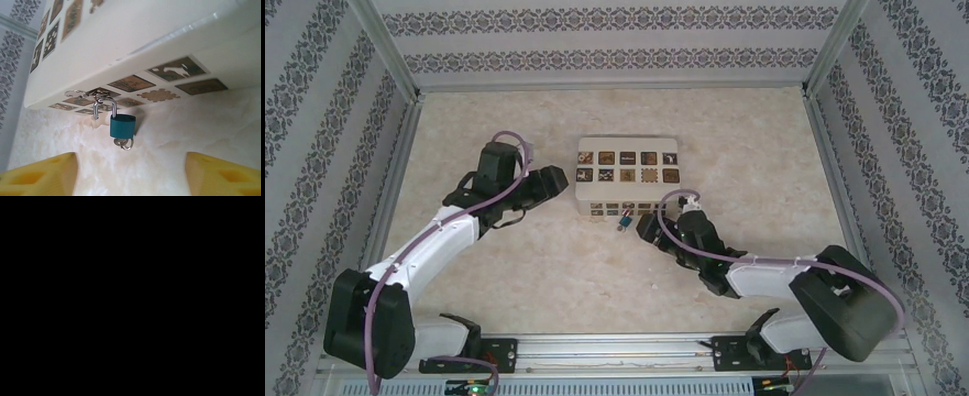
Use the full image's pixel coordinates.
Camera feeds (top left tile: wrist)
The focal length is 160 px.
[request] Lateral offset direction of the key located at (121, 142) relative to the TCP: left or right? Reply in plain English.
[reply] The lateral correction needed for the key located at (121, 142) is to the left.
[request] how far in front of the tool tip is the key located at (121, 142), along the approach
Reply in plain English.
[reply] Measured along the approach axis, the fingertips are short of the key located at (121, 142) by 2.7 inches.
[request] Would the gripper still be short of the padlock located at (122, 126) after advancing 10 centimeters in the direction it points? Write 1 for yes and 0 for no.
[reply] 0
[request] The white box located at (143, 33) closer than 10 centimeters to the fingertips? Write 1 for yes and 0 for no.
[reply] 1
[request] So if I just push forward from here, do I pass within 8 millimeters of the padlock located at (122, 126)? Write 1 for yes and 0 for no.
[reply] 0
